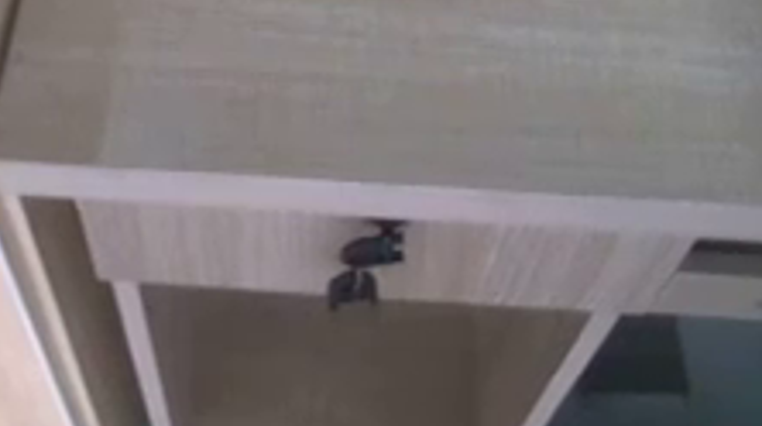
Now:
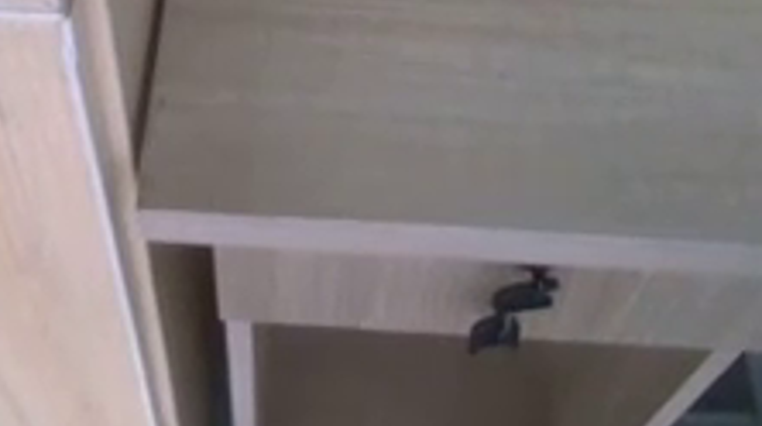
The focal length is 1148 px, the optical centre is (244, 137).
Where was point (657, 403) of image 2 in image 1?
[552, 370]
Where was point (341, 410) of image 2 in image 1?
[266, 386]
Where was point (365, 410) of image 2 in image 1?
[290, 386]
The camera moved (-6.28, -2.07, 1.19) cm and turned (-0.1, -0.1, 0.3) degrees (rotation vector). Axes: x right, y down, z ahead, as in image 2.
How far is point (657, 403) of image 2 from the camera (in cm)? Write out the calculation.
Same point in image 1: (552, 370)
Lens distortion: small
Without the rotation = (552, 370) rotated by (0.1, 0.1, -0.3) degrees = (555, 366)
Disparity in x = 555 - 657 = -102 px
Pixels from centre = 555 - 244 = 311 px
Depth = (focal length * move right - pixels from centre * move ahead) / disparity = (1148 * (-6.28) - 311 * 1.19) / (-102) = (-7209.44 - 370.09) / (-102) = -7579.53 / (-102) = 74.3 cm
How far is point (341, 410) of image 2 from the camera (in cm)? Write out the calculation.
Same point in image 1: (266, 386)
Lens distortion: small
Without the rotation = (266, 386) rotated by (0.1, 0.1, -0.3) degrees = (269, 384)
Disparity in x = 269 - 341 = -72 px
Pixels from centre = 269 - 244 = 25 px
Depth = (focal length * move right - pixels from centre * move ahead) / disparity = (1148 * (-6.28) - 25 * 1.19) / (-72) = (-7209.44 - 29.75) / (-72) = -7239.19 / (-72) = 100.5 cm
